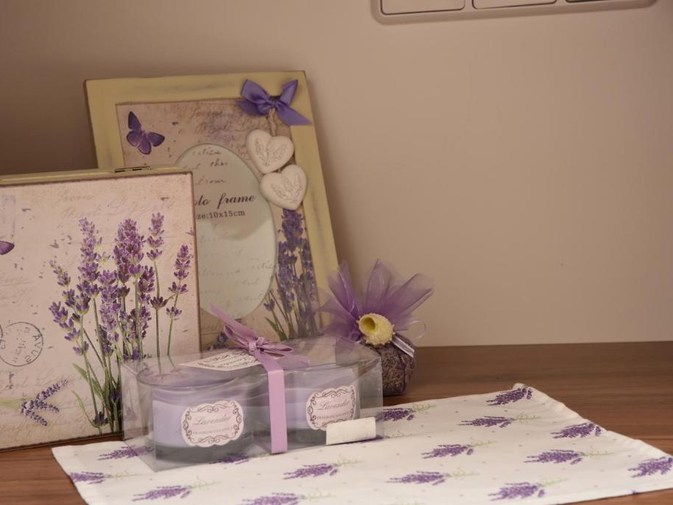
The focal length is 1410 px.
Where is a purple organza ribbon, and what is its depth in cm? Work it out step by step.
Location: (271, 370)
Endpoints: (211, 304), (286, 449)
Size in pixels = √((286 − 211)² + (449 − 304)²) = 163 px
Actual size ≈ 10.1 cm
Depth = focal length × actual size / size in pixels = 1410 × 10.1 / 163 = 87.4 cm
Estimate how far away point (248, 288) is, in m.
1.031
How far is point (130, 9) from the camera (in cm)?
108.2
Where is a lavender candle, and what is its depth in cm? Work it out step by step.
Location: (204, 414)
Endpoints: (151, 435), (263, 384)
Size in pixels = √((263 − 151)² + (435 − 384)²) = 123 px
Actual size ≈ 7.4 cm
Depth = focal length × actual size / size in pixels = 1410 × 7.4 / 123 = 84.8 cm
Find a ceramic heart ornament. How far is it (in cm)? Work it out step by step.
Location: (268, 151)
Endpoints: (247, 140), (290, 159)
Size in pixels = √((290 − 247)² + (159 − 140)²) = 47 px
Actual size ≈ 3.5 cm
Depth = focal length × actual size / size in pixels = 1410 × 3.5 / 47 = 105.0 cm
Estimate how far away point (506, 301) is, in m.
1.118
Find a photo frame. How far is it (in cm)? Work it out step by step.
Location: (233, 205)
Endpoints: (163, 78), (317, 327)
Size in pixels = √((317 − 163)² + (327 − 78)²) = 293 px
Actual size ≈ 21.6 cm
Depth = focal length × actual size / size in pixels = 1410 × 21.6 / 293 = 103.9 cm
